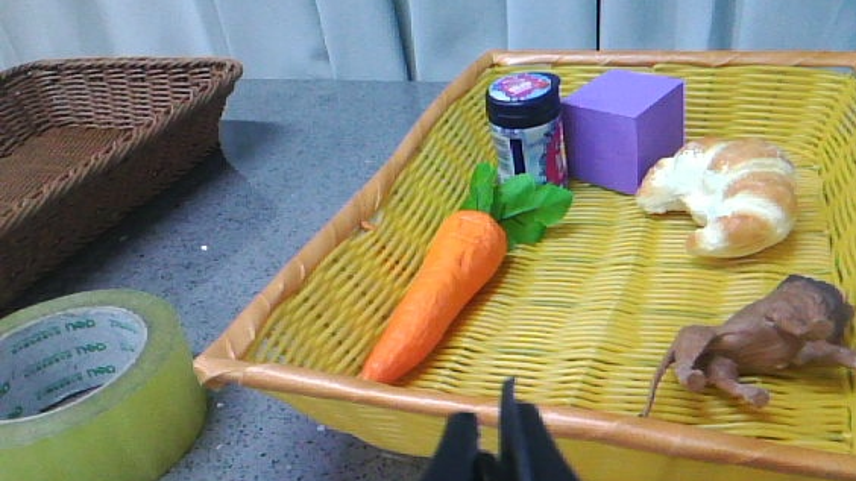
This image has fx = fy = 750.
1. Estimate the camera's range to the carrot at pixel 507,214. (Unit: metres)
Close to 0.464m.
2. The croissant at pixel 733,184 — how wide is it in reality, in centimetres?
9.6cm wide.
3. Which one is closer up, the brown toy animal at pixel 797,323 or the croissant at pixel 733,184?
It looks like the brown toy animal is nearer.
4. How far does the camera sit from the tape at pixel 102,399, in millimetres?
Looks like 315mm.
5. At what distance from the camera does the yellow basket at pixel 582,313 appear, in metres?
I'd estimate 0.409m.
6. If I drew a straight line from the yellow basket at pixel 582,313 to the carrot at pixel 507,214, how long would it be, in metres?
Around 0.089m, point to point.
